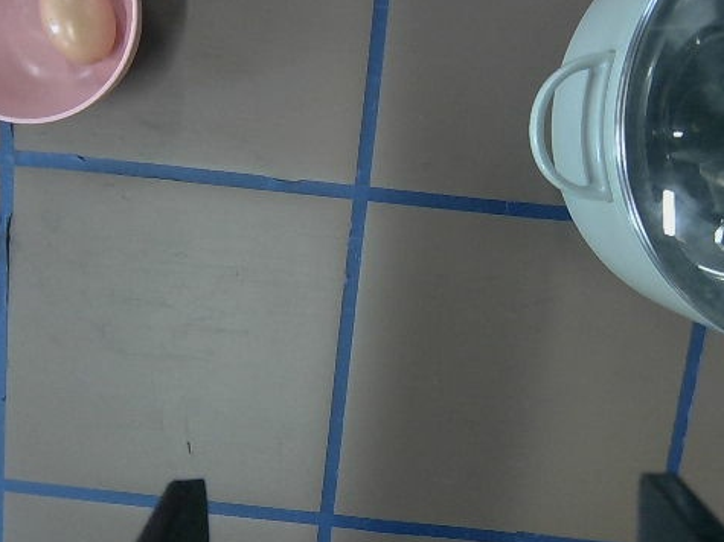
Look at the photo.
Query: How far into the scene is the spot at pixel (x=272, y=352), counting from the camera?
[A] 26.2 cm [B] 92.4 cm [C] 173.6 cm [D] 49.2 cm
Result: [D]
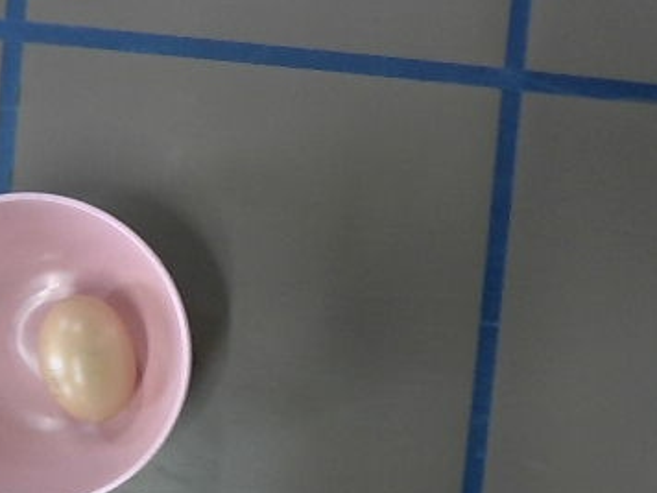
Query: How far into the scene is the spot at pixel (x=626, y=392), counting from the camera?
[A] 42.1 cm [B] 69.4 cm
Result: [A]
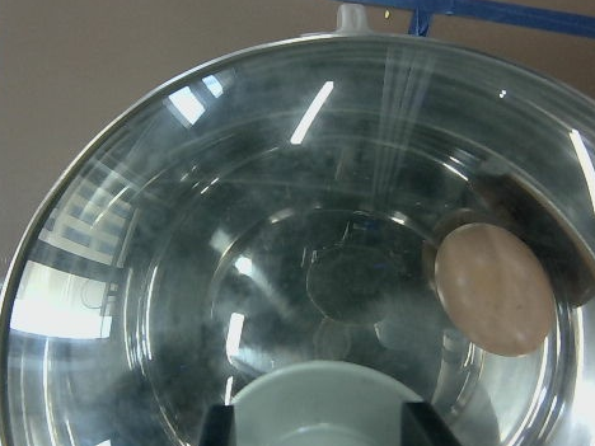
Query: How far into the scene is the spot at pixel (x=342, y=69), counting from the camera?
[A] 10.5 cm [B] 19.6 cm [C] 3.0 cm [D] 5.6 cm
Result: [B]
